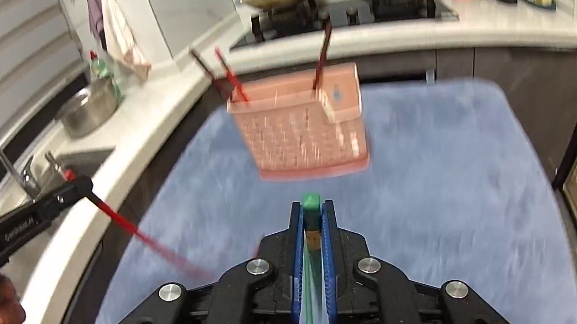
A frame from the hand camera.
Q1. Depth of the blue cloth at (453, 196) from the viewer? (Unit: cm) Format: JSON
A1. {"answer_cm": 35.3}

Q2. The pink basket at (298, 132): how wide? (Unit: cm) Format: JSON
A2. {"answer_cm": 17.7}

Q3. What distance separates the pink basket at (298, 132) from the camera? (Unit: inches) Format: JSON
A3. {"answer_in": 15.6}

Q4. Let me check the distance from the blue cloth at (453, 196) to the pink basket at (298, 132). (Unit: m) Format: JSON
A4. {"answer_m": 0.236}

